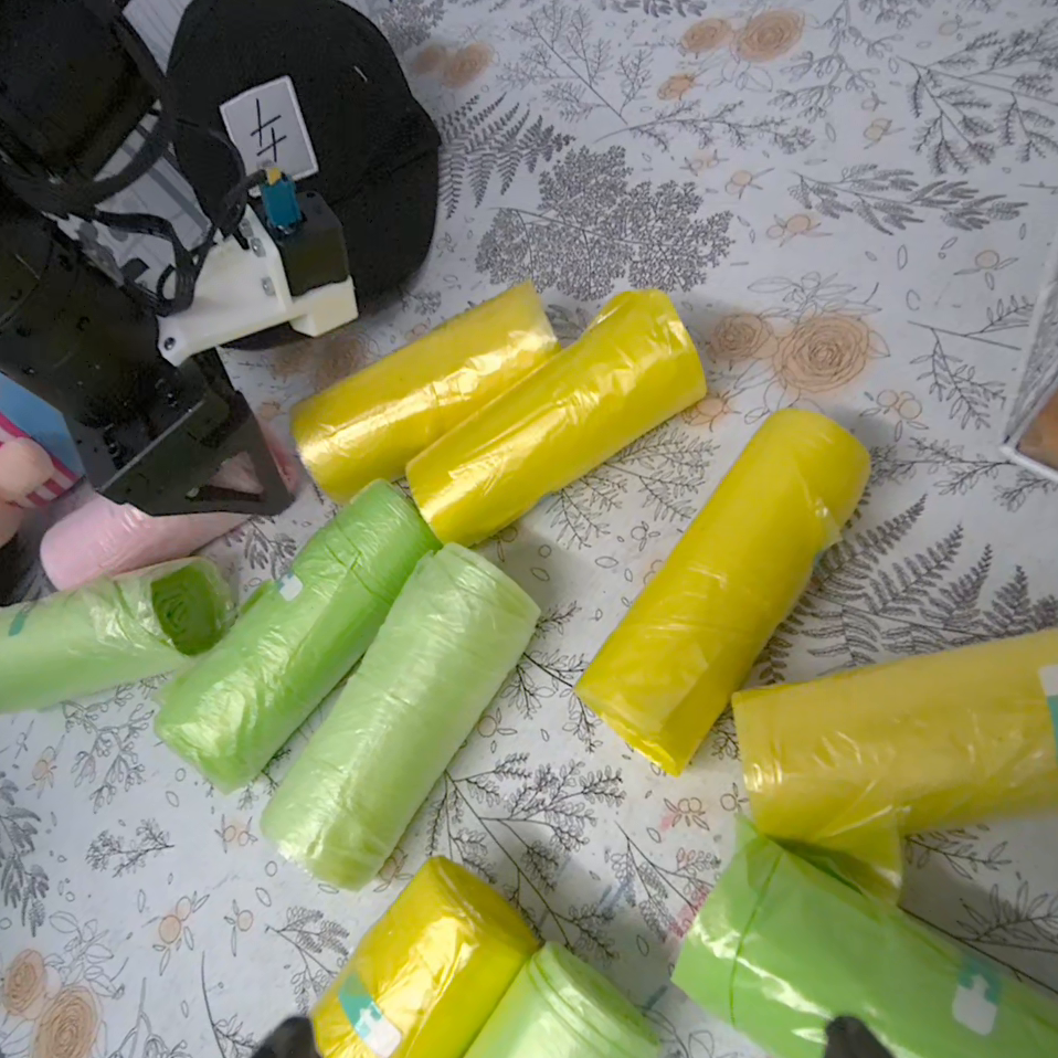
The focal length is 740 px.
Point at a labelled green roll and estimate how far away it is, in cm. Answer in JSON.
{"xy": [457, 631], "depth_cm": 29.6}
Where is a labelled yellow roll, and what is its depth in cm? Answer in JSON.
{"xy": [663, 677], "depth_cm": 25.7}
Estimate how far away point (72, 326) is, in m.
0.287
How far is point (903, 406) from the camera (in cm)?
31.3
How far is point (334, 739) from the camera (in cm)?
29.3
